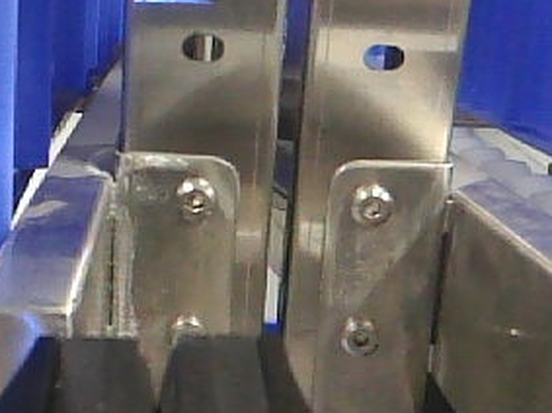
Q: In three-dimensional space, how far apart are the point at (355, 158) and the point at (244, 102) (cm)? Roughly is fine.
A: Approx. 4 cm.
Q: distance from camera to the point at (12, 322) (cm)? Roughly is fine.
A: Approx. 18 cm.
Q: How far does the camera sit from the point at (244, 102) (cm)? Roughly is fine.
A: Approx. 30 cm.
Q: Can you tell me whether the point at (513, 318) or the point at (543, 78) is closer to the camera?
A: The point at (513, 318).
Q: How far is the point at (178, 271) from where the picture was taken (cm)? Roughly is fine.
A: Approx. 33 cm.
